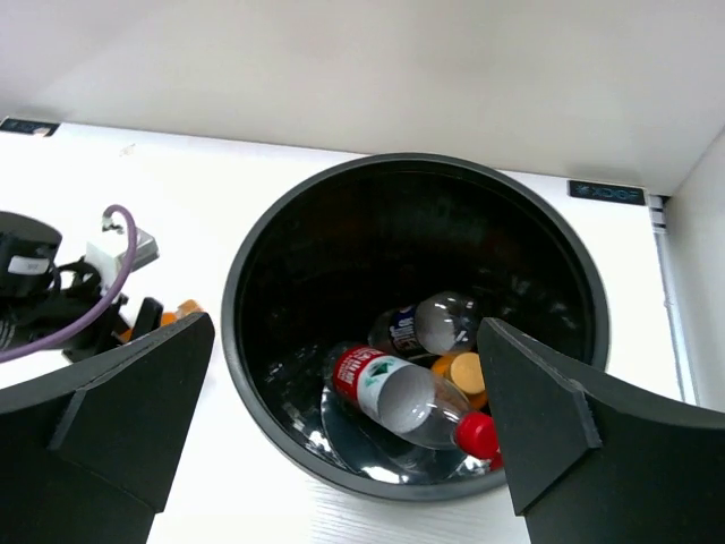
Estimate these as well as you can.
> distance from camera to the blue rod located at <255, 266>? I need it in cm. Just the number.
Can't see any blue rod.
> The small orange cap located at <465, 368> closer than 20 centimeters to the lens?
No.
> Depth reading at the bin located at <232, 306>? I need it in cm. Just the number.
28.0
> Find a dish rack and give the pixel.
No dish rack visible.
